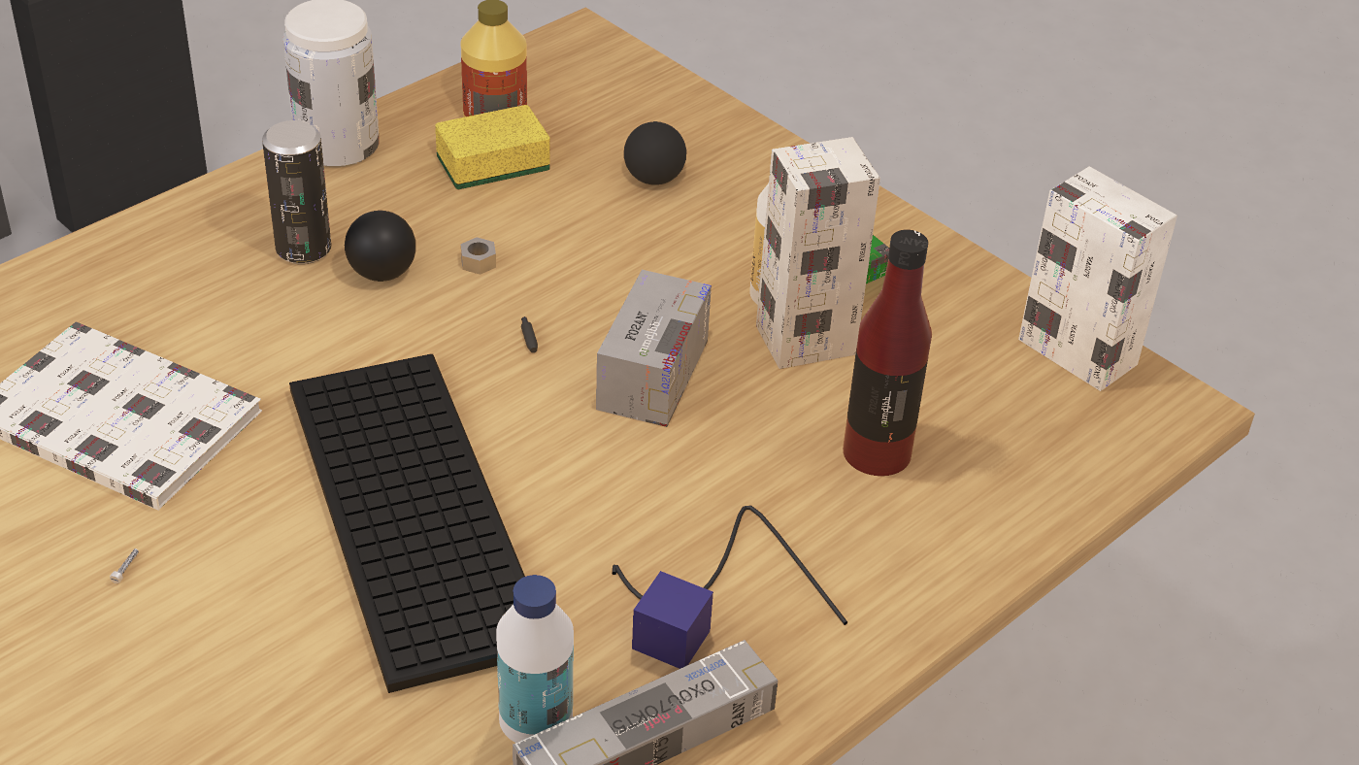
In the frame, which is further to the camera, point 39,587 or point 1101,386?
point 1101,386

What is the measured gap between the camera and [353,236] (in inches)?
70.23

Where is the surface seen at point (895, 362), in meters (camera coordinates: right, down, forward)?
(0.176, -0.016, 1.568)

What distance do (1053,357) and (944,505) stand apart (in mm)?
225

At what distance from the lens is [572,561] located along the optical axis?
1564 mm

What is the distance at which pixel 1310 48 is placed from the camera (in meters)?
3.64

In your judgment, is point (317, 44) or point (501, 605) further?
point (317, 44)

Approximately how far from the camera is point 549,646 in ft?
4.46

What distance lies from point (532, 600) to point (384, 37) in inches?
92.88

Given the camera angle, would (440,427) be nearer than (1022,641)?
Yes

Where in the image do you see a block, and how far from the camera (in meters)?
(672, 620), 1.460 meters

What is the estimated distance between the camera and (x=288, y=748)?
1412 millimetres

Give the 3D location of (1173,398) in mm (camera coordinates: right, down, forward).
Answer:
(448, 15, 1746)

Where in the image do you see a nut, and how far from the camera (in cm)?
(478,255), 183.1 cm

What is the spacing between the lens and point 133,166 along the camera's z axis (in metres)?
3.05

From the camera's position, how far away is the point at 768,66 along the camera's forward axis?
138.05 inches

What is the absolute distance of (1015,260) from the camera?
3.10 meters

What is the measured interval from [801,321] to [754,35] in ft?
6.42

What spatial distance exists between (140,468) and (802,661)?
1.882 ft
